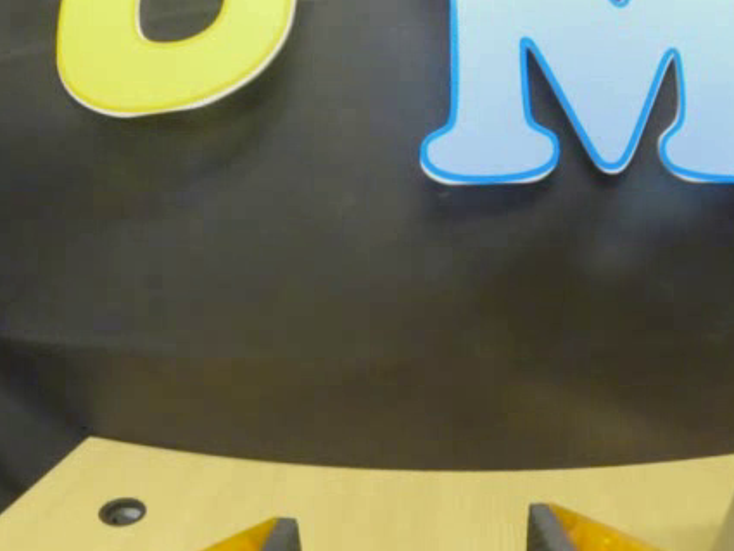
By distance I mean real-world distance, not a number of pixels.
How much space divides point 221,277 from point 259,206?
10.6cm

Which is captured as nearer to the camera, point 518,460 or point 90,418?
point 518,460

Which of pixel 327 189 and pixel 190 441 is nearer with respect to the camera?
pixel 327 189

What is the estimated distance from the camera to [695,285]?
1.742 feet

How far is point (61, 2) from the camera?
0.549m

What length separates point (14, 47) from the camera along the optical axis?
58.0 centimetres

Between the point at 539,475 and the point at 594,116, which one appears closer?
the point at 594,116

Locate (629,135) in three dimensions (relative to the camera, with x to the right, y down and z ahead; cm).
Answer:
(26.4, -16.1, 49.6)

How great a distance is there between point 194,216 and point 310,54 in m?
0.242

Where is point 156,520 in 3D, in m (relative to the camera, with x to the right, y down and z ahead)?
(-0.269, 0.350, 0.595)

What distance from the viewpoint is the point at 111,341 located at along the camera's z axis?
0.681 meters

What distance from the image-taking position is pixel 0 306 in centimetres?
70.4

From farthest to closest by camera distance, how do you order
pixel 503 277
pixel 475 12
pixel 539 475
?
pixel 539 475
pixel 503 277
pixel 475 12

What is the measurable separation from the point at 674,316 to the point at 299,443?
0.491 meters

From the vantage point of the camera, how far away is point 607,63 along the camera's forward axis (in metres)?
0.479

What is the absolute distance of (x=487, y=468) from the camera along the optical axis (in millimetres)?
653

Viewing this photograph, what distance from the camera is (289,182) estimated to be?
57.6cm

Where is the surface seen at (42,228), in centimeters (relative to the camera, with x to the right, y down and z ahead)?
(-43.8, -6.8, 64.8)

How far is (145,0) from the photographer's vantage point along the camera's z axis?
541mm

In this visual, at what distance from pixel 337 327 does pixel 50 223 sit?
41.4 centimetres

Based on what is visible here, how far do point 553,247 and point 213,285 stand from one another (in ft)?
1.262

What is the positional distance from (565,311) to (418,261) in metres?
0.171

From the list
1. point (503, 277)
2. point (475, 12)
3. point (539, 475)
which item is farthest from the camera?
point (539, 475)
